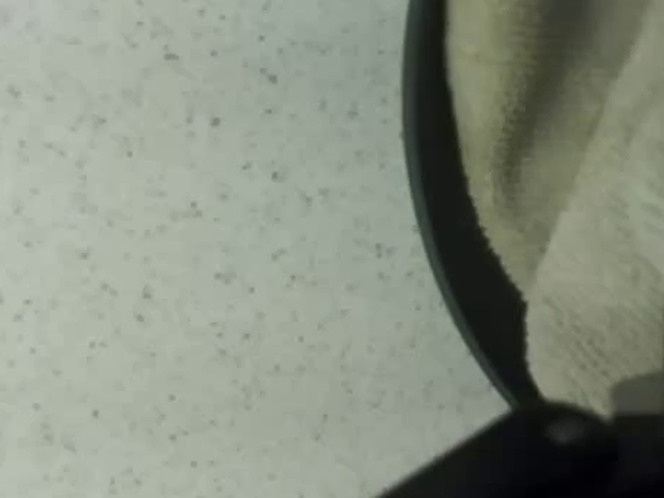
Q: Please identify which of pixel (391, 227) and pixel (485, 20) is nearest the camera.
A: Pixel (485, 20).
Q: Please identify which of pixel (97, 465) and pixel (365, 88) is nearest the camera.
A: Pixel (365, 88).
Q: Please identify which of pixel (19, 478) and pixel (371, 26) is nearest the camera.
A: Pixel (371, 26).
